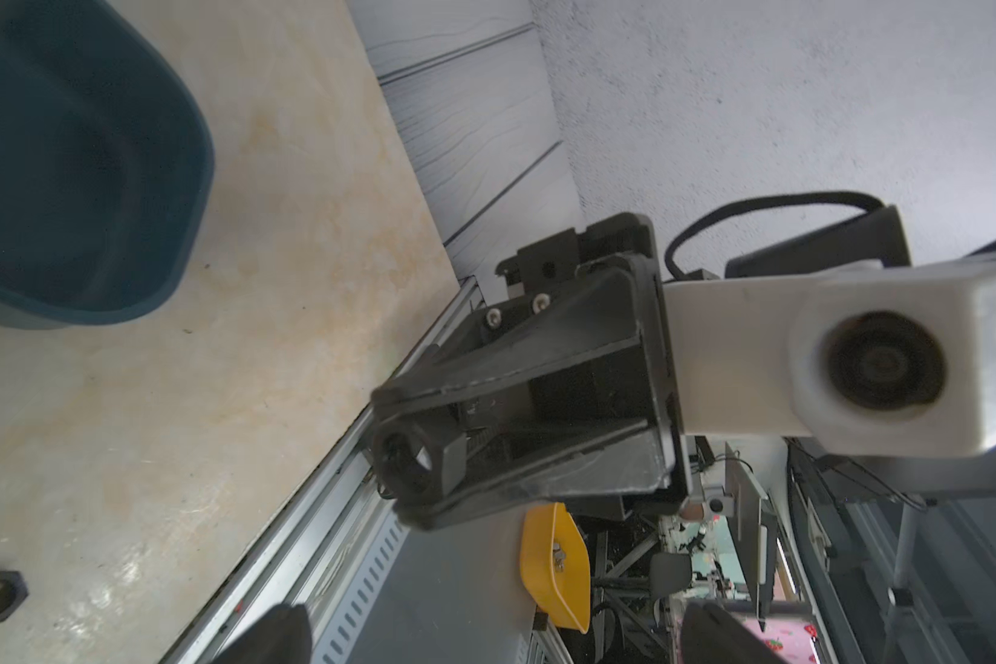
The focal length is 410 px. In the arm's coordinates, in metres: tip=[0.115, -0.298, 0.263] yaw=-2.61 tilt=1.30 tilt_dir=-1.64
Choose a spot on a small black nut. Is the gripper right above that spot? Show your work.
Small black nut: pixel (12, 593)
Where the gripper would land: (23, 606)
Error right in the picture ≈ -0.009 m
Error up in the picture ≈ 0.005 m
Picture right, in the arm's axes = (cos(yaw), sin(yaw)) = (cos(-2.61), sin(-2.61)) = (-0.862, -0.507)
Picture up, in the arm's axes = (-sin(yaw), cos(yaw)) = (0.507, -0.862)
Move = error right × picture right + error up × picture up = -0.009 × (-0.862, -0.507) + 0.005 × (0.507, -0.862) = (0.010, 0.000) m
Target = tip + move = (0.115, -0.298) + (0.010, 0.000) = (0.125, -0.298) m
Length of the move = √(0.010² + 0.000²) = 0.010 m
Lined up (within 0.02 m)? 0.010 < 0.02, so yes
